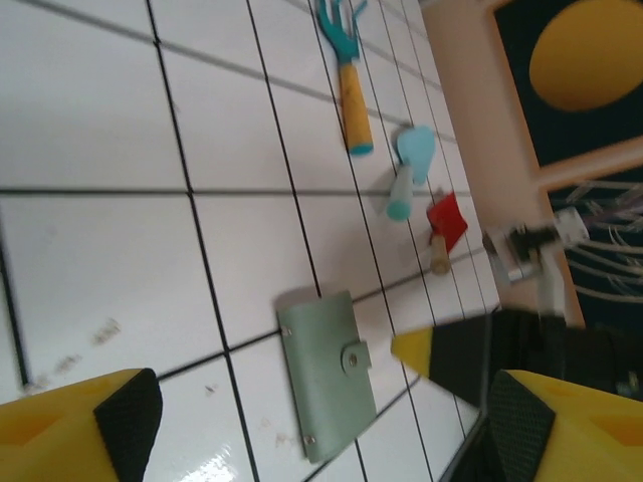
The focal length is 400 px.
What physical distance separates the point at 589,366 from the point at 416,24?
65.7 centimetres

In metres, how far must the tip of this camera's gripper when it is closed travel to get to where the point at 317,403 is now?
0.197

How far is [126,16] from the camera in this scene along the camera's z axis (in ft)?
0.779

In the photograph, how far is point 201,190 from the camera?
252 millimetres

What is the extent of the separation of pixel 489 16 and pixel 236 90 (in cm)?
65.6

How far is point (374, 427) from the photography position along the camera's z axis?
335 millimetres

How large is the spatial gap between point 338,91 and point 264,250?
22.2 centimetres

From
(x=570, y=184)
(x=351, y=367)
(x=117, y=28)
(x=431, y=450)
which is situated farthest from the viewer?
(x=570, y=184)

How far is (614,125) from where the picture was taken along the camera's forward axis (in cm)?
64.1

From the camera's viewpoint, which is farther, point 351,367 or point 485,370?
point 351,367

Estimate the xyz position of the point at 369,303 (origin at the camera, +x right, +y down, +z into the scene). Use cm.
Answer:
(4.6, 5.7, 37.3)

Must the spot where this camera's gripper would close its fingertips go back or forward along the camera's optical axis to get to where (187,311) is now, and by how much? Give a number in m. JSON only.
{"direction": "forward", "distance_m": 0.131}

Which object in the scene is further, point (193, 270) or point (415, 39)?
point (415, 39)

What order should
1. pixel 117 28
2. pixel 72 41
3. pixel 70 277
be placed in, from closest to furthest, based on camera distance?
pixel 70 277 → pixel 72 41 → pixel 117 28

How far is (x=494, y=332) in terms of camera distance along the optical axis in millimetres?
236

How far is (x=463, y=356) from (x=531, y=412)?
17.2 centimetres

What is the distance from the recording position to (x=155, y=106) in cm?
23.9

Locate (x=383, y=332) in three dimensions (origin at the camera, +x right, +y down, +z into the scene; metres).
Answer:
(0.061, 0.086, 0.380)

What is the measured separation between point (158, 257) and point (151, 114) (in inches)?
3.42

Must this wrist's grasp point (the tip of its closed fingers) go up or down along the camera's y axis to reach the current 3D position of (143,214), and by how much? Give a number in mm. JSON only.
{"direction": "up", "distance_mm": 50}

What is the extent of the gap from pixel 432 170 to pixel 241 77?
367 mm

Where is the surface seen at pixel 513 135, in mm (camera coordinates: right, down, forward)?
(357, -199, 726)

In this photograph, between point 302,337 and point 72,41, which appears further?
point 302,337

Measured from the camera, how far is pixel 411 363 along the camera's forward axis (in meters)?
0.255

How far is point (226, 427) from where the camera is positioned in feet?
0.743

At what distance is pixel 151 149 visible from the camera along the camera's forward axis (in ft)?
0.755

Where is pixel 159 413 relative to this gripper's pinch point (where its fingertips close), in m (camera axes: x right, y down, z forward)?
(-0.040, 0.006, 0.001)
